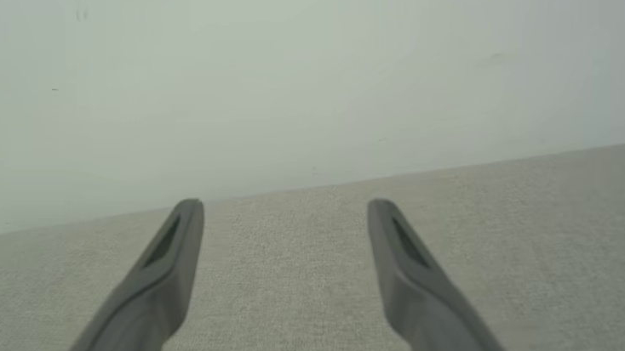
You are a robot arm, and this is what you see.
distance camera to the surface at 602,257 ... 0.303 m
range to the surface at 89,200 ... 0.729 m
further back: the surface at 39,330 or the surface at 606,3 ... the surface at 606,3
